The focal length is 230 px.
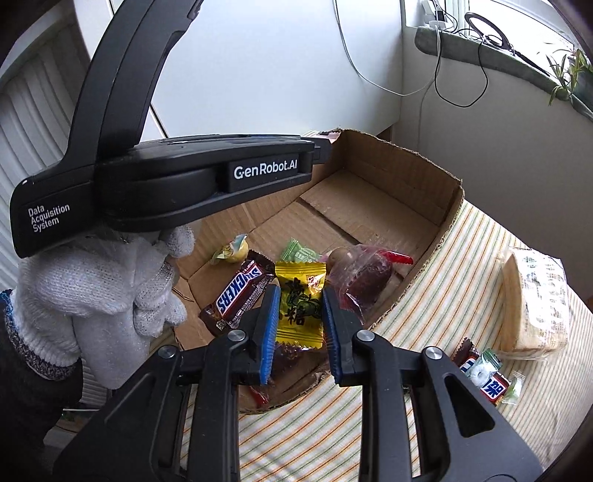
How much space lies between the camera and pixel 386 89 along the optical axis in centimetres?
45.3

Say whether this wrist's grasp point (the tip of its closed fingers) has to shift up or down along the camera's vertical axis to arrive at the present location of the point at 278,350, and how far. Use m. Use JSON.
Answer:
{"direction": "down", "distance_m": 0.043}

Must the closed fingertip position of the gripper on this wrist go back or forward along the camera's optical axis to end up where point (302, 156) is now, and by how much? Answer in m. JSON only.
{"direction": "back", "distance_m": 0.045}

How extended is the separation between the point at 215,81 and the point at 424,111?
1.837 feet

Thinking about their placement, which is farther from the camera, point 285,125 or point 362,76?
point 362,76

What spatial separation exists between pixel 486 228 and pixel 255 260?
26.6 cm

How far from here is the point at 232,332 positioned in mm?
78

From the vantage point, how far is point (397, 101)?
0.540 m

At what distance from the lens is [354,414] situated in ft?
0.431

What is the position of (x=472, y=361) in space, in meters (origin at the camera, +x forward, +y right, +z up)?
(0.119, 0.138, -0.101)

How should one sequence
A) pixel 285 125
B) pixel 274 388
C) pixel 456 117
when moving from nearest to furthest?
1. pixel 274 388
2. pixel 285 125
3. pixel 456 117

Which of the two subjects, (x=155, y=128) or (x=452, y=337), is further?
(x=155, y=128)

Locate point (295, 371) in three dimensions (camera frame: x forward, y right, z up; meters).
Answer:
(0.148, -0.001, -0.102)

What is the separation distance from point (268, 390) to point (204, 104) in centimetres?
31.6

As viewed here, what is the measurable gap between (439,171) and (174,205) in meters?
0.221

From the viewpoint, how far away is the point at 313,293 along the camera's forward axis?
114mm

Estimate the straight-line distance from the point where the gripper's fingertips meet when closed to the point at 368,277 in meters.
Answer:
0.061

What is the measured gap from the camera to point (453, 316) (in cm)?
16.2

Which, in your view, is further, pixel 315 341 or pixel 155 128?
pixel 155 128

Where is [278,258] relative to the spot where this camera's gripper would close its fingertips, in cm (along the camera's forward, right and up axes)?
(9.7, -2.1, 1.2)

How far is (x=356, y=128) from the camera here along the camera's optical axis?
49.0 cm

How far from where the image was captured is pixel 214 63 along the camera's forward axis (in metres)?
0.214

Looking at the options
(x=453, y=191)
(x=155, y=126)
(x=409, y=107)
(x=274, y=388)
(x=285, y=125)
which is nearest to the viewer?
(x=274, y=388)

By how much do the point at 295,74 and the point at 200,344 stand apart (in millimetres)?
380

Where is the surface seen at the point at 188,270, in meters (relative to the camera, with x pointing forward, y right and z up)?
(0.221, -0.116, -0.038)

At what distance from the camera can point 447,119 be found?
0.466 meters

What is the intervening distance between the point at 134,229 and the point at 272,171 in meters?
0.048
